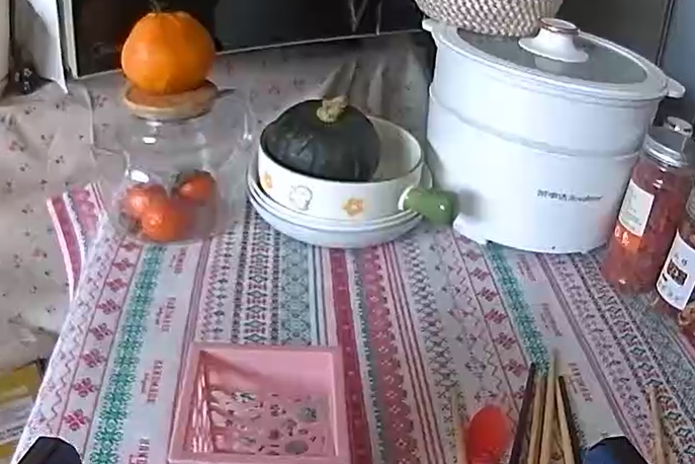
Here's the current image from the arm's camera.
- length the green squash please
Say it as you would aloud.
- Four inches
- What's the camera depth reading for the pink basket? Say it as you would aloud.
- Thirteen inches
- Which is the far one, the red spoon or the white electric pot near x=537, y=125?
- The white electric pot
